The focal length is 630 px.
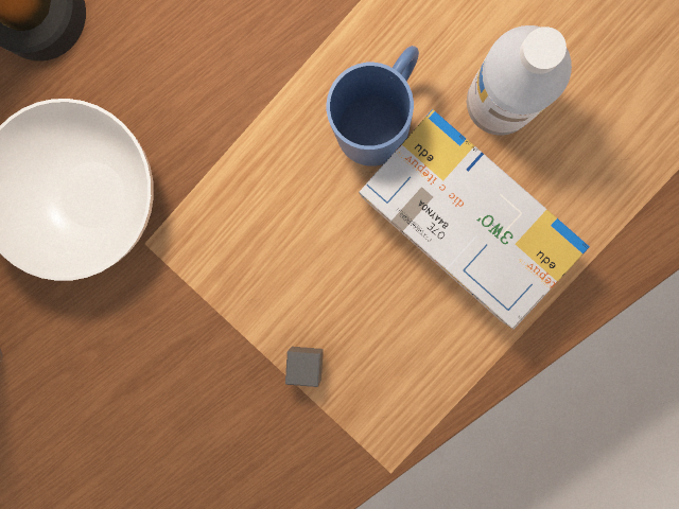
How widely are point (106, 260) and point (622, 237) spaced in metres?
0.501

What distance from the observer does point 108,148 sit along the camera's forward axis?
0.632m

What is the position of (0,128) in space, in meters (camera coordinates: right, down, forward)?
(-0.315, -0.117, 0.583)

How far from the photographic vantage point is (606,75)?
606 millimetres

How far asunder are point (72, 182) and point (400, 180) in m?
0.338

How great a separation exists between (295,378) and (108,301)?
0.698 ft

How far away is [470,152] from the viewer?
554 millimetres

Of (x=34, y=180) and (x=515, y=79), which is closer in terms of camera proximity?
(x=515, y=79)

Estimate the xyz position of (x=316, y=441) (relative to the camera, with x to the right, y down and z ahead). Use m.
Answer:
(-0.023, 0.189, 0.633)

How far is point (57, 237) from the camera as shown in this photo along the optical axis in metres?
0.634

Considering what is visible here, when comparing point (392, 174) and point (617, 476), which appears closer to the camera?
point (392, 174)

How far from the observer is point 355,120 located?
24.37 inches

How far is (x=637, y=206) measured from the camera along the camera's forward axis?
23.85 inches

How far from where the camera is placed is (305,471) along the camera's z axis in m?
0.634

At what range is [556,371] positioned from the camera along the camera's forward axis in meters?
1.238

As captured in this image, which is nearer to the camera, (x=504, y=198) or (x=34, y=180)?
(x=504, y=198)

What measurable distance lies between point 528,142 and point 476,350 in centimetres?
21.0
